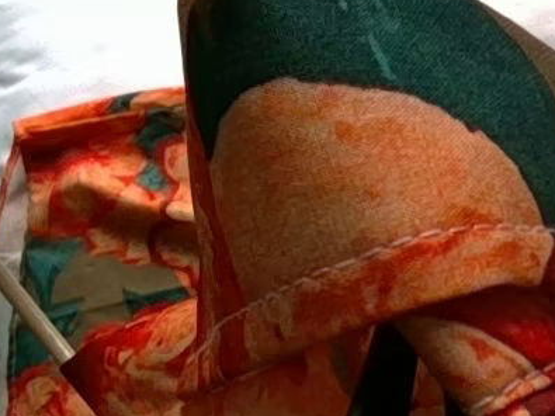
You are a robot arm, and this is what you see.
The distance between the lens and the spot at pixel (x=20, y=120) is 606 mm.
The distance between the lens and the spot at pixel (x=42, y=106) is 630 mm.
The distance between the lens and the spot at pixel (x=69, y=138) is 598 mm.
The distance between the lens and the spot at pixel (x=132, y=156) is 589 mm.
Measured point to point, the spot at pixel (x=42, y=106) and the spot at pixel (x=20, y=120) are 27 mm apart.
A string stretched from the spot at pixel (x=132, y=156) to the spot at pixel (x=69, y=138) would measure 40 mm.
